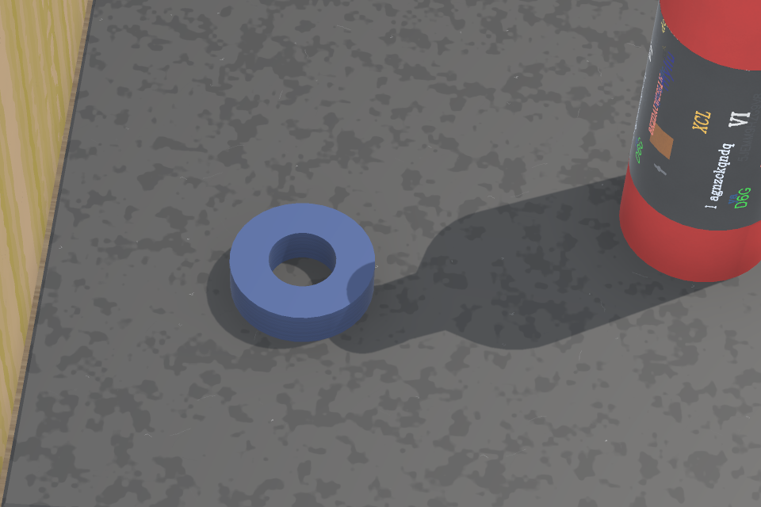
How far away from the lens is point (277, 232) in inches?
41.86

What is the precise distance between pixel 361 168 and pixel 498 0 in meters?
0.14

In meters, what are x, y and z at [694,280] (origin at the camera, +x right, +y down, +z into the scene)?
(0.151, 0.013, 1.077)

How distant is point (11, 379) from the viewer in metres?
1.86

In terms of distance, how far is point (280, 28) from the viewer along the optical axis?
1172mm

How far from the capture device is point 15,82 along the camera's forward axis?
1.79 m

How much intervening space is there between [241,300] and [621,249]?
0.19m

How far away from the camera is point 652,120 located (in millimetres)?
1020

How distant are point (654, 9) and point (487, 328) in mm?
233

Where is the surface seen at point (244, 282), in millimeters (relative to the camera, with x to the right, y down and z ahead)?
(-64, 14, 1044)

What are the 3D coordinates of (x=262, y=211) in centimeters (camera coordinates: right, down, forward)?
(-5.8, -2.1, 109.5)

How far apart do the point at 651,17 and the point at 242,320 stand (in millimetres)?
292

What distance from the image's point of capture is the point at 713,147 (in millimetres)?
1001

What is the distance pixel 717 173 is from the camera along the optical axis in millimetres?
1014

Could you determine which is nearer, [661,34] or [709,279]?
[661,34]

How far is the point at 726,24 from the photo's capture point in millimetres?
942

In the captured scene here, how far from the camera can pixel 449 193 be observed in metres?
1.11

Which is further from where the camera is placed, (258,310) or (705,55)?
(258,310)

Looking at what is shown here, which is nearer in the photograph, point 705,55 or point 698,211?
point 705,55

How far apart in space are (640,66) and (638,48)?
12mm

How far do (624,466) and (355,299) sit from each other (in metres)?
0.15
